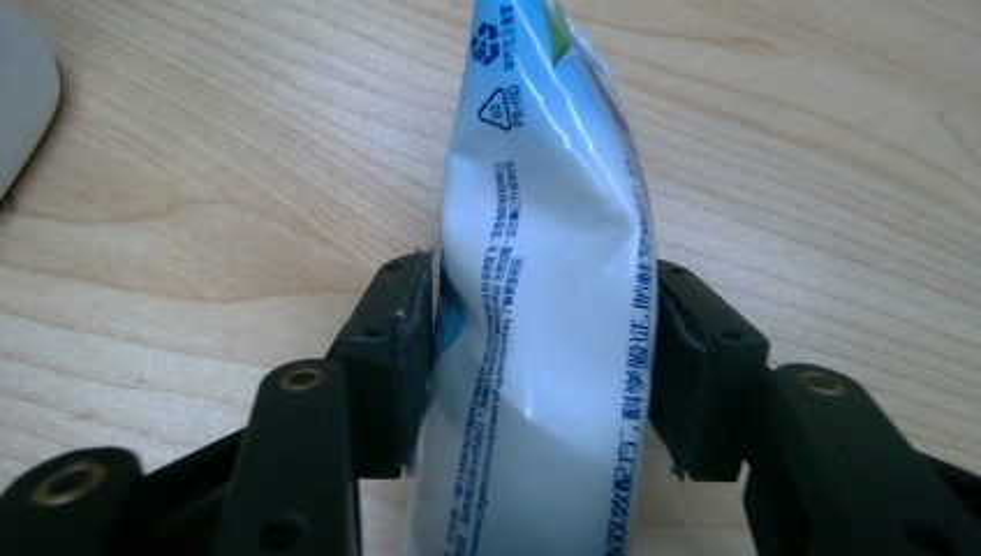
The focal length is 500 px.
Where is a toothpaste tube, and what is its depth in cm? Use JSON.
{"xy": [535, 418], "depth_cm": 7.4}
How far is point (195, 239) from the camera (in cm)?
11.7
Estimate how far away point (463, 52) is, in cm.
12.7
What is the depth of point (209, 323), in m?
0.114
